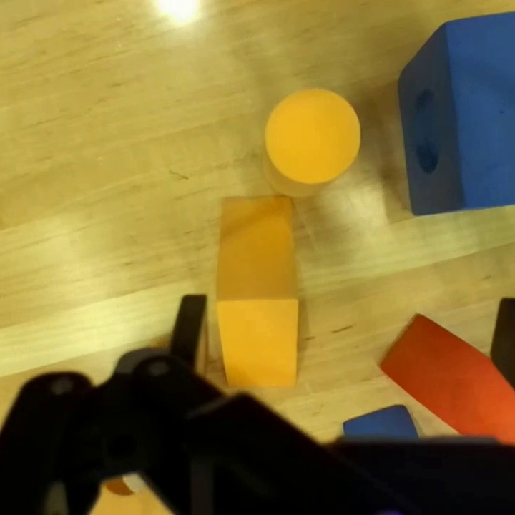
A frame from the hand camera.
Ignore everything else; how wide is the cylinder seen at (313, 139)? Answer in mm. 38
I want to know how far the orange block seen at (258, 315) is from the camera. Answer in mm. 241
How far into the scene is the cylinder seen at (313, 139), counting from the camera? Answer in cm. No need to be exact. 21
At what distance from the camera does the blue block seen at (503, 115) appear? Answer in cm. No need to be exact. 20
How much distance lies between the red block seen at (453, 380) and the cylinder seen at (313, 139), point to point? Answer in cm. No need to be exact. 13
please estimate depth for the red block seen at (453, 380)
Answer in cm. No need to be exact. 25
